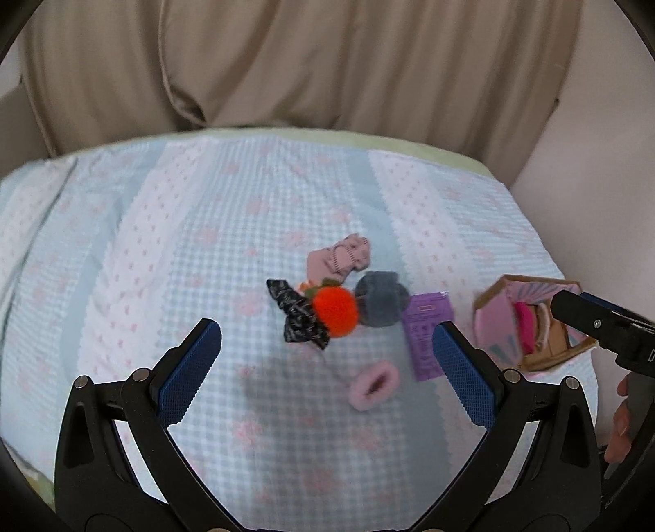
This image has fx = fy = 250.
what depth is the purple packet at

Approximately 42.7 centimetres.

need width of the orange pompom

Approximately 6.2 centimetres.

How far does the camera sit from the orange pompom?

Approximately 36.6 centimetres.

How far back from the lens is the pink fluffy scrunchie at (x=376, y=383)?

Approximately 32.1 centimetres.

